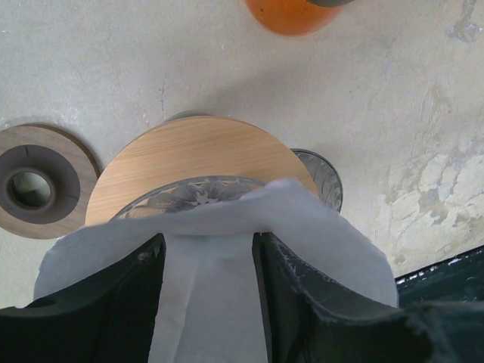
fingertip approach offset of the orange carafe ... 188 mm.
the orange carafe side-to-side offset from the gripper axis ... 54 mm to the right.
